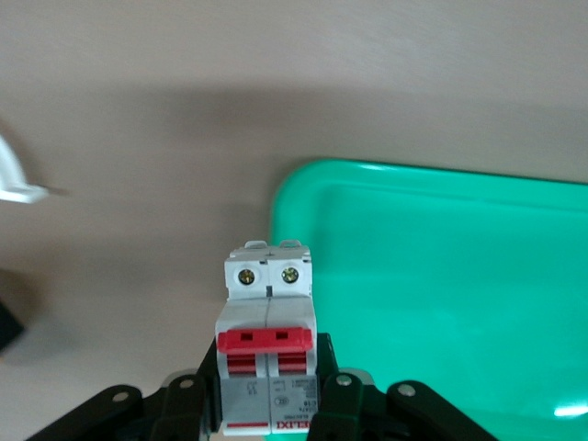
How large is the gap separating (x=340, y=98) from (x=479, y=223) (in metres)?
0.129

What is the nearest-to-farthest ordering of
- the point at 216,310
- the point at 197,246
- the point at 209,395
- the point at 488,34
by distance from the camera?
the point at 209,395 < the point at 488,34 < the point at 197,246 < the point at 216,310

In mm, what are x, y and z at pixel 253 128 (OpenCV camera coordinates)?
(-28, -60, 229)

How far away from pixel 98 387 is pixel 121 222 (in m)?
0.173

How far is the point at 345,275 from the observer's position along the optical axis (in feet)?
0.872

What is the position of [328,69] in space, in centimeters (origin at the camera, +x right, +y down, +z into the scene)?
(1.9, -9.2, 21.3)

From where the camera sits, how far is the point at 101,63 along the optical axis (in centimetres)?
21.8

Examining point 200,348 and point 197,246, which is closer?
point 197,246

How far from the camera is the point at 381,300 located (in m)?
0.273

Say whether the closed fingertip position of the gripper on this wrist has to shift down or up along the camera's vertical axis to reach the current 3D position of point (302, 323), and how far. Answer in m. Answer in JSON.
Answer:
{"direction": "up", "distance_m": 0.024}

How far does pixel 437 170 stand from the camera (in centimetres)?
21.8

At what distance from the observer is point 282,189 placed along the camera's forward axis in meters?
0.239

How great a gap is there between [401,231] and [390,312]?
2.74 inches

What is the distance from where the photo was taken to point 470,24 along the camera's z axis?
7.89 inches

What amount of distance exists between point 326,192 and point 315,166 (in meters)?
0.023

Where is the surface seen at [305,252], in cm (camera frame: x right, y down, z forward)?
(0.4, 1.3, 15.2)

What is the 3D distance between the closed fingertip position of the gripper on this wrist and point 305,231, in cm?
10.5

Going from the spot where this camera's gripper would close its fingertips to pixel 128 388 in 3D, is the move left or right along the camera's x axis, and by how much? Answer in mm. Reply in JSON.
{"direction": "left", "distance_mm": 43}

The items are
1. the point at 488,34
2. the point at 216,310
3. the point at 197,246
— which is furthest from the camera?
the point at 216,310

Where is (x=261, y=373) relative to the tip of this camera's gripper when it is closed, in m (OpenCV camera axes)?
(-0.001, -0.007, -0.041)

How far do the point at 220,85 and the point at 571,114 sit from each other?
21.7cm

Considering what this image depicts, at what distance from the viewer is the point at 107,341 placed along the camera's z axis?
11.90 inches

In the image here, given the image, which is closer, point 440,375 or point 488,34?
point 488,34

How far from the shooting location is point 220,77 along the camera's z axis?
218 millimetres

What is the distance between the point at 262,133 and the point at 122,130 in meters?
0.093

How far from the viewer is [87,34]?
0.212 meters
